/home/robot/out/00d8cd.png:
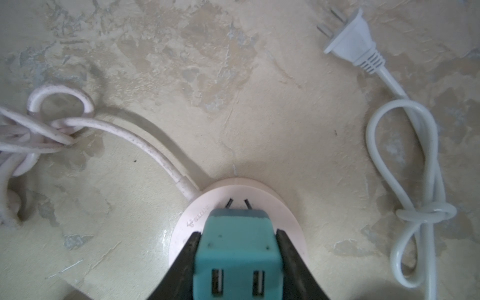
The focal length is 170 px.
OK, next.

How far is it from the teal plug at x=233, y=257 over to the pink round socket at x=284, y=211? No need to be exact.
0.06 m.
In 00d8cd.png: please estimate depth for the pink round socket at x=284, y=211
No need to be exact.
0.12 m.
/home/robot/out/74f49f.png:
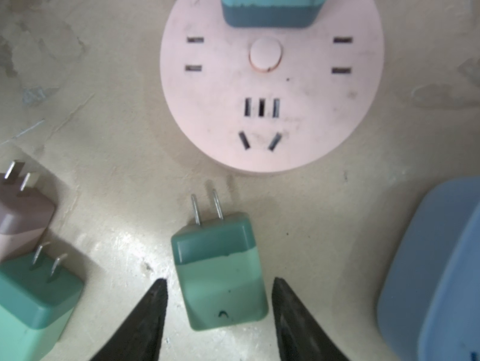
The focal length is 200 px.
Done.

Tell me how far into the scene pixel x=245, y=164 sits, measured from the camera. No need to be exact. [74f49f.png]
0.09 m.
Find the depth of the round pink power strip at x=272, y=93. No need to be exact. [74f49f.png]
0.09 m.
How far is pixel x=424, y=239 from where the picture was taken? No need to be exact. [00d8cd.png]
0.13 m.
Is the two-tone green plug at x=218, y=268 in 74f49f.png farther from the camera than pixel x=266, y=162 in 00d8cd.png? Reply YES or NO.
NO.
